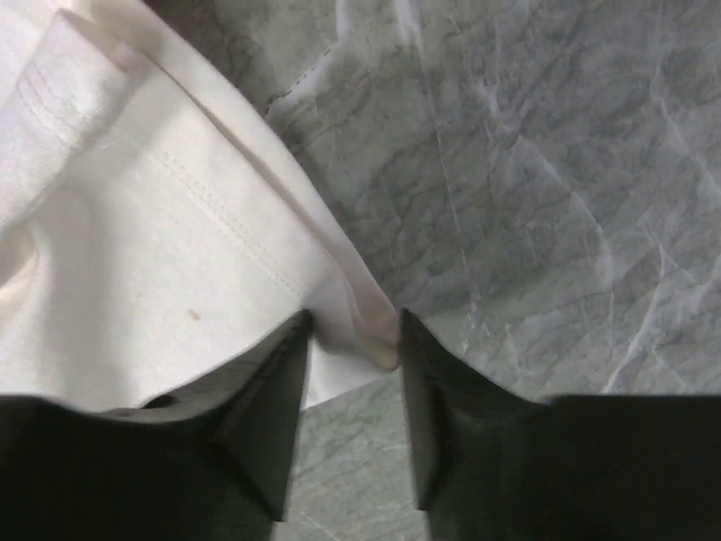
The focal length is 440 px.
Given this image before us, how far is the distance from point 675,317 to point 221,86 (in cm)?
17.1

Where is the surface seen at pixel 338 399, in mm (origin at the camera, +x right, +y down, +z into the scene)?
(-12, 51, 171)

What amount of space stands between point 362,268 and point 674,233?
10.4 centimetres

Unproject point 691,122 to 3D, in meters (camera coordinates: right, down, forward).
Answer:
(0.094, -0.042, 0.127)

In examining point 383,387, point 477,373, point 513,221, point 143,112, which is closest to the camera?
point 477,373

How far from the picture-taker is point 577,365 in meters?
0.170

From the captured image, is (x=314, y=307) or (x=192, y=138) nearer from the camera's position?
(x=192, y=138)

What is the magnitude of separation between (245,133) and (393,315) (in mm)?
75

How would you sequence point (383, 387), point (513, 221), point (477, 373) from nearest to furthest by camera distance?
point (477, 373) < point (513, 221) < point (383, 387)

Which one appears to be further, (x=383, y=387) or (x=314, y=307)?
(x=383, y=387)

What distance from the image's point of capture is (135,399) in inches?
6.51

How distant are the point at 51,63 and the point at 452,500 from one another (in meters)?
0.121

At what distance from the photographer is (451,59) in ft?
0.382

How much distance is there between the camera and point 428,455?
0.077 m

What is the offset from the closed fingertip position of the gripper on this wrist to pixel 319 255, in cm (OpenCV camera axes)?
(-1.0, -2.2, -1.4)

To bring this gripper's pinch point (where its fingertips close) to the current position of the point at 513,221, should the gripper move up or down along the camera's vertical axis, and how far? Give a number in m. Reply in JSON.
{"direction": "up", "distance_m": 0.033}

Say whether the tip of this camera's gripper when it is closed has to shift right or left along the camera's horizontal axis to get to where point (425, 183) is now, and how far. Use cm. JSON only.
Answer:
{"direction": "right", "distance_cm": 2.2}

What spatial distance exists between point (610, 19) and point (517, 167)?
43 millimetres

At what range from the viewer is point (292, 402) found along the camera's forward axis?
11.6cm

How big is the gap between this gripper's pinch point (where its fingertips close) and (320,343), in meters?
0.015

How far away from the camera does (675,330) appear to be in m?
0.164

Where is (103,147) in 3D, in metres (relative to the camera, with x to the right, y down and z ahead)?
(-0.072, -0.033, 0.118)

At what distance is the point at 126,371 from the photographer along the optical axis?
159 millimetres

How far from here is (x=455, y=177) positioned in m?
0.132

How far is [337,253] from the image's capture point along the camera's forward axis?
0.452 feet

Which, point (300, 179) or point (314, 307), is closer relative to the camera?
point (300, 179)

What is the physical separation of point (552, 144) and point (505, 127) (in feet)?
0.051
